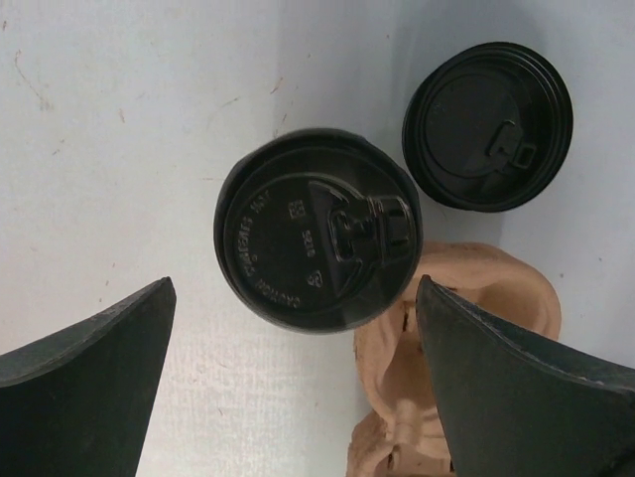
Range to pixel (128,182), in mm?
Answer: Pixel (128,182) sits about 285 mm away.
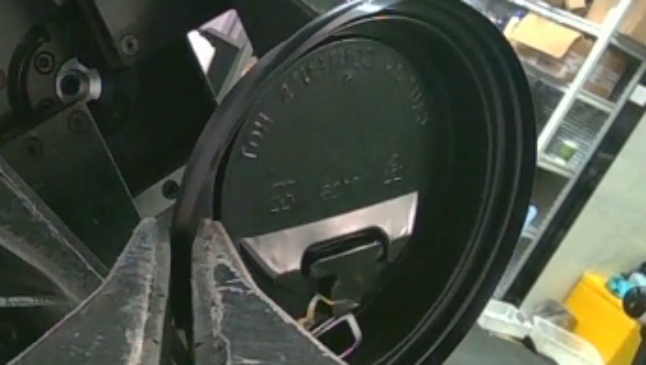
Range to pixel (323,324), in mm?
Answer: Pixel (323,324) sits about 176 mm away.
